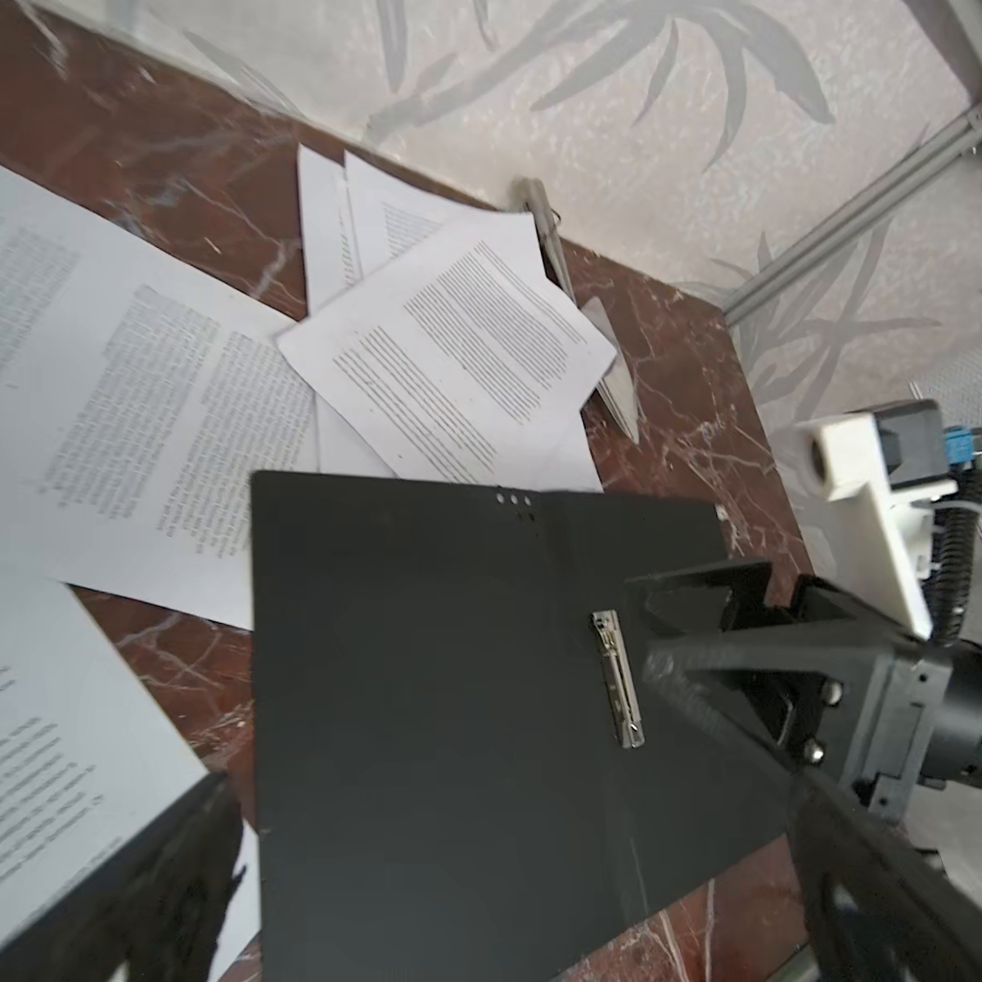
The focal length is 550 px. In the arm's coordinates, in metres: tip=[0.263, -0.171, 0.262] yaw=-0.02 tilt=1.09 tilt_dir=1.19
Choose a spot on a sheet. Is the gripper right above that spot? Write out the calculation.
Sheet: at (5, 390)
Going straight down, the gripper lands at: (219, 818)
Gap right in the image ≈ -0.146 m
Gap up in the image ≈ 0.182 m
Image right, in the arm's axes = (cos(yaw), sin(yaw)) = (cos(-0.02), sin(-0.02)) = (1.000, -0.020)
Image up, in the arm's axes = (-sin(yaw), cos(yaw)) = (0.020, 1.000)
Move = gap right × image right + gap up × image up = -0.146 × (1.000, -0.020) + 0.182 × (0.020, 1.000) = (-0.142, 0.185) m
Target = tip + move = (0.263, -0.171) + (-0.142, 0.185) = (0.121, 0.014) m
Distance to move = √((-0.142)² + 0.185²) = 0.233 m
Lined up (within 0.02 m)? 0.233 ≥ 0.02, so no
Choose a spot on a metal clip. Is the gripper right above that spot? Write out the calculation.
Metal clip: at (605, 622)
Going straight down, the gripper lands at: (219, 818)
Gap right in the image ≈ 0.268 m
Gap up in the image ≈ 0.134 m
Image right, in the arm's axes = (cos(yaw), sin(yaw)) = (cos(-0.02), sin(-0.02)) = (1.000, -0.020)
Image up, in the arm's axes = (-sin(yaw), cos(yaw)) = (0.020, 1.000)
Move = gap right × image right + gap up × image up = 0.268 × (1.000, -0.020) + 0.134 × (0.020, 1.000) = (0.271, 0.129) m
Target = tip + move = (0.263, -0.171) + (0.271, 0.129) = (0.534, -0.042) m
Distance to move = √(0.271² + 0.129²) = 0.300 m
Lined up (within 0.02 m)? 0.300 ≥ 0.02, so no
